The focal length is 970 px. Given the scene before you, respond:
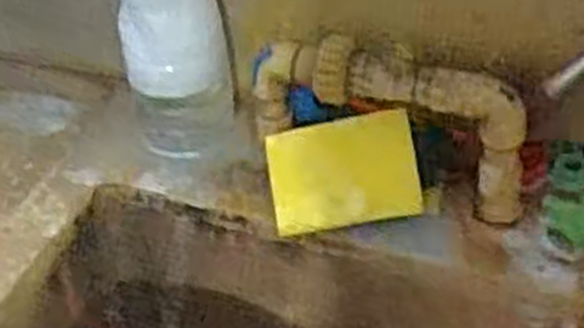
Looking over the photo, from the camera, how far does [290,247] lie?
699 mm

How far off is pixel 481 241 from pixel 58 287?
302 mm

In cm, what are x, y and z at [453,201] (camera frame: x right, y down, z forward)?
(11.2, 2.5, 69.8)

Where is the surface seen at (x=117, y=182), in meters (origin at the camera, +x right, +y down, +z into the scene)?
(-0.134, 0.015, 0.739)

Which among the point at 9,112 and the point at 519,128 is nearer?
the point at 519,128

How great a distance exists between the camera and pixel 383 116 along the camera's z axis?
685mm

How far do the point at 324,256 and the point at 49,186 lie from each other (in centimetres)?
21.8

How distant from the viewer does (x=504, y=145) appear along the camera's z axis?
65.2cm

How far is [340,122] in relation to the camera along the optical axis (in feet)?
2.244

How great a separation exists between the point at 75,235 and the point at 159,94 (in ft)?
0.400

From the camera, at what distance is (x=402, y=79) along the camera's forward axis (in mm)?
656

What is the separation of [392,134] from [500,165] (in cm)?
7.5

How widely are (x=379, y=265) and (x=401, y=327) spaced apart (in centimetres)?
7.2

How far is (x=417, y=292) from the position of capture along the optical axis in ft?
2.274

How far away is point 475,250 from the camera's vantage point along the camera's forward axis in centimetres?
67.7

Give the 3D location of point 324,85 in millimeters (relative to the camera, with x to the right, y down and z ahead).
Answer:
(22, -53, 663)

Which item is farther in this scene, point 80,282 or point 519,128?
point 80,282

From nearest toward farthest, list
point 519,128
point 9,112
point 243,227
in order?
point 519,128 < point 243,227 < point 9,112

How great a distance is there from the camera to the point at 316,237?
687 millimetres

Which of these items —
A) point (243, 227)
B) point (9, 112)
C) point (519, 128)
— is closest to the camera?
point (519, 128)

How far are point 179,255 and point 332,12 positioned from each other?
21.6 cm

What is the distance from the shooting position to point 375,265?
67.8cm

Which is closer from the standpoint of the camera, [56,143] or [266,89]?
[266,89]
